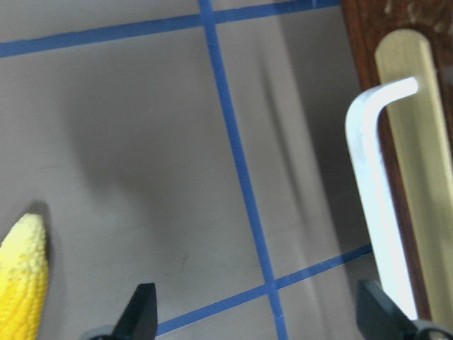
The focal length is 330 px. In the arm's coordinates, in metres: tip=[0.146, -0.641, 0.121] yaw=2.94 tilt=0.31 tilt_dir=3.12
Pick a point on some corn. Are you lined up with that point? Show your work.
Corn: pixel (24, 268)
Spot straight below the gripper: (200, 231)
Error right in the image ≈ -0.123 m
Error up in the image ≈ -0.006 m
Image right, in the arm's axes = (cos(yaw), sin(yaw)) = (cos(2.94), sin(2.94)) = (-0.980, 0.200)
Image up, in the arm's axes = (-sin(yaw), cos(yaw)) = (-0.200, -0.980)
Move = error right × image right + error up × image up = -0.123 × (-0.980, 0.200) + (-0.006) × (-0.200, -0.980) = (0.122, -0.019) m
Goal = tip + move = (0.146, -0.641) + (0.122, -0.019) = (0.268, -0.660) m
Length of the move = √(0.122² + (-0.019)²) = 0.123 m
Lined up (within 0.02 m)? 0.123 ≥ 0.02, so no
